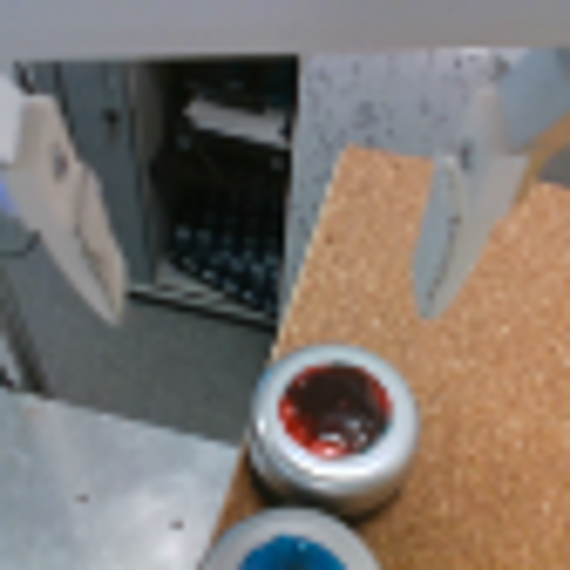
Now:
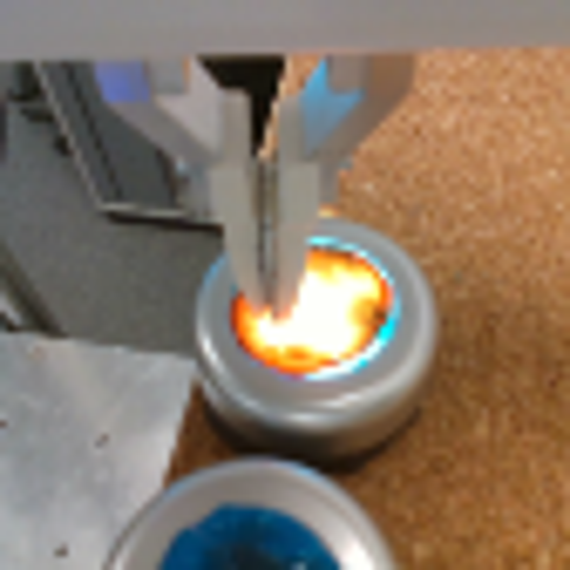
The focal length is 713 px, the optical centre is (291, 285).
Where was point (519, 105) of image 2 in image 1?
[483, 274]
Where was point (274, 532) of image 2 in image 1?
[312, 556]
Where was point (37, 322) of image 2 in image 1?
[33, 383]
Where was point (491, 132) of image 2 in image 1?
[464, 291]
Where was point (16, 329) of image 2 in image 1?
[15, 388]
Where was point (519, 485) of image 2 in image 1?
[466, 549]
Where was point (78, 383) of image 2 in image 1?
[68, 446]
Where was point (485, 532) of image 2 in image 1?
out of view
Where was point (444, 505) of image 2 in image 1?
[414, 558]
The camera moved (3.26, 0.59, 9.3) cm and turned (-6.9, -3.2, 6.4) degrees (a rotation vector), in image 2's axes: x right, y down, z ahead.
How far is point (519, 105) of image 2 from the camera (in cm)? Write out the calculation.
In image 1: (483, 274)
Lens distortion: small
Without the rotation = (483, 274) rotated by (6.9, 3.2, -6.4) degrees = (521, 162)
Shift in y = 162 - 105 = 57 px
Pixels from centre = 162 - 285 = -123 px
Depth = (focal length · move down - pixels from centre · move ahead) / shift = (713 · 0.59 - (-123) · 9.3) / 57 = (420.67 - (-1143.9)) / 57 = 1564.57 / 57 = 27.4 cm
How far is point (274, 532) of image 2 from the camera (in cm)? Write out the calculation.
In image 1: (312, 556)
Lens distortion: small
Without the rotation = (312, 556) rotated by (6.9, 3.2, -6.4) degrees = (375, 457)
Shift in x = 375 - 274 = 101 px
Pixels from centre = 375 - 291 = 84 px
Depth = (focal length · move right - pixels from centre · move ahead) / shift = (713 · 3.26 - 84 · 9.3) / 101 = (2324.38 - 781.2) / 101 = 1543.18 / 101 = 15.3 cm
